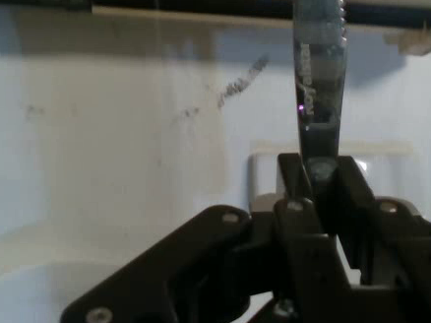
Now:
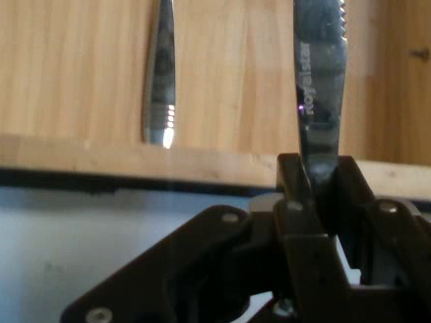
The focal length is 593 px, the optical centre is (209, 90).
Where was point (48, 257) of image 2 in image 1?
[31, 99]
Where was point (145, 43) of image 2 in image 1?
out of view
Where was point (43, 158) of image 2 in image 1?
out of view
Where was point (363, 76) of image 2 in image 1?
out of view
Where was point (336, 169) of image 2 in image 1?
on the gripper
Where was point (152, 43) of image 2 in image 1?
out of view
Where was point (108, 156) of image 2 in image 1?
out of view
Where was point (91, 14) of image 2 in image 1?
out of view
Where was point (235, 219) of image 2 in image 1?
on the gripper
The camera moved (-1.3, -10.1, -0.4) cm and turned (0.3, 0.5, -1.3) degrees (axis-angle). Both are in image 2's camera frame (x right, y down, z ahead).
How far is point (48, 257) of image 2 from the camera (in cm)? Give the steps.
Match in image 1: (31, 99)
Lens distortion: small
With the camera's turn undone = (31, 99) rotated by (-0.3, -0.5, 1.3) degrees = (25, 98)
Disparity in y = 98 - 257 = -159 px
Pixels from centre = 98 - 90 = 8 px
Depth = (focal length * move down - pixels from centre * move ahead) / disparity = (593 * (-10.1) - 8 * (-0.4)) / (-159) = (-5989.3 - (-3.2)) / (-159) = -5986.1 / (-159) = 37.6 cm
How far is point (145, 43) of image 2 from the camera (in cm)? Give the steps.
Match in image 1: out of view, so can't triangulate
Estimated depth ≈ 37.7 cm
